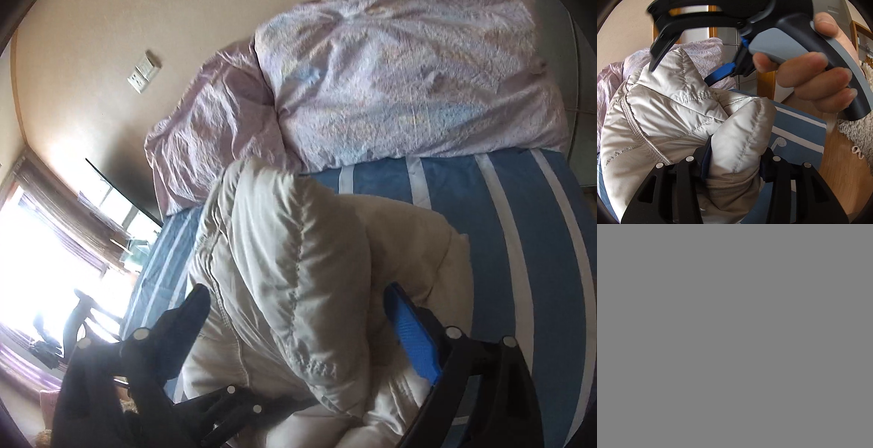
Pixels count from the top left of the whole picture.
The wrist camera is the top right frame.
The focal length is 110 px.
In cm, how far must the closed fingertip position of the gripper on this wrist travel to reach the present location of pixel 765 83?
149.5

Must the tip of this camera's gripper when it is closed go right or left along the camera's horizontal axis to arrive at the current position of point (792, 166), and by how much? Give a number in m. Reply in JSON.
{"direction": "right", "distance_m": 0.047}

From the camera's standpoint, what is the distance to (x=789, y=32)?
0.051 metres

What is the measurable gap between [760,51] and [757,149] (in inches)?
2.94

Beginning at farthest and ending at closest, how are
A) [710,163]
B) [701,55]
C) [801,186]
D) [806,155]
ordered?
[701,55], [806,155], [710,163], [801,186]

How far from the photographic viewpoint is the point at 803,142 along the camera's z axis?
240 millimetres

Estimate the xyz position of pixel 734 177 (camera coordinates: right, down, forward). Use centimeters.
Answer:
(0.0, 5.0, 7.1)

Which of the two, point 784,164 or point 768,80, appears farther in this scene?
point 768,80

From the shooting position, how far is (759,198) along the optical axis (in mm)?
137

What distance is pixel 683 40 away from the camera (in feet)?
1.597

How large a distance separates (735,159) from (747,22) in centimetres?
11.1

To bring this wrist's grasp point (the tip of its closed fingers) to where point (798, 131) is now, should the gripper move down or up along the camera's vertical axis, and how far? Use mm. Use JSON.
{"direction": "down", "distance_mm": 25}

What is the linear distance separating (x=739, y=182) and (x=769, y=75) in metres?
1.514

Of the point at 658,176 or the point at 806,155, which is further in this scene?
the point at 806,155

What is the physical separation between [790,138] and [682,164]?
27.7 centimetres

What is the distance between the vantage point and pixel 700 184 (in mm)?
66

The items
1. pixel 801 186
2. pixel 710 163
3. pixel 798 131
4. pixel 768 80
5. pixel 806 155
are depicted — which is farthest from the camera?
pixel 768 80

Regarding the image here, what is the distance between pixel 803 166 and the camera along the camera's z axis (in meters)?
0.062

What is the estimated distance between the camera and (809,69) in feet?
0.155

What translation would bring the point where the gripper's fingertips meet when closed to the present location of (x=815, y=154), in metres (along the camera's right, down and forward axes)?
(0.209, 0.075, 0.066)

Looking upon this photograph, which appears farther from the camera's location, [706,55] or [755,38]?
[706,55]

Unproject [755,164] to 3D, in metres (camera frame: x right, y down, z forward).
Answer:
(0.017, 0.043, 0.078)

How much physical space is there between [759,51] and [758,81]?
1.586 meters

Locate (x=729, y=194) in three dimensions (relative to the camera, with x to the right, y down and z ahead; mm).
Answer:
(-4, 67, 67)

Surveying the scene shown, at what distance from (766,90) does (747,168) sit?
1.567 m

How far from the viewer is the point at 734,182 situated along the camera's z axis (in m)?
0.069

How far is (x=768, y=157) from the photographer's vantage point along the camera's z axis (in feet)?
0.270
